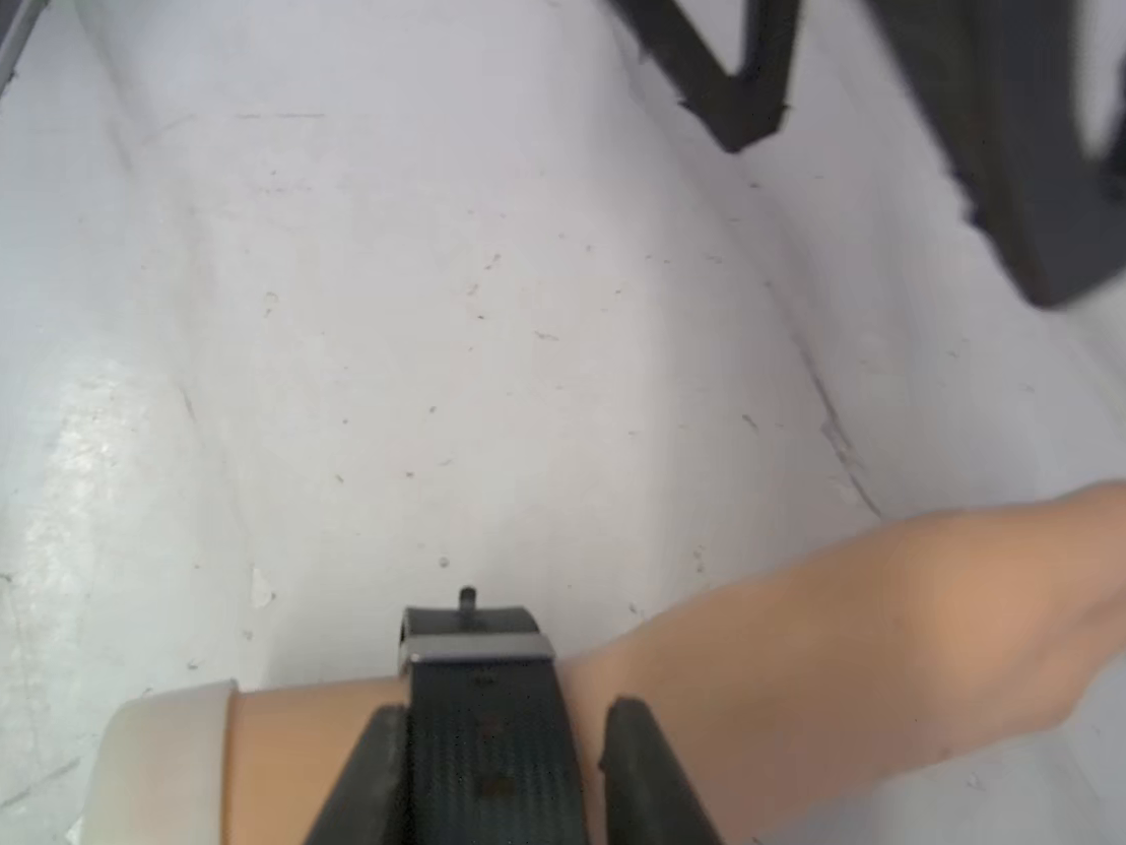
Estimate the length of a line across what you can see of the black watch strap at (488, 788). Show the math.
Physical span ≈ 1.9 cm
Edges: (410, 805), (579, 770)
Span in pixels = √((579 − 410)² + (805 − 770)²) = 173 px
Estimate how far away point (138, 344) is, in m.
0.185
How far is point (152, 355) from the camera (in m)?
0.185
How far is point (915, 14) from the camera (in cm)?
6.0
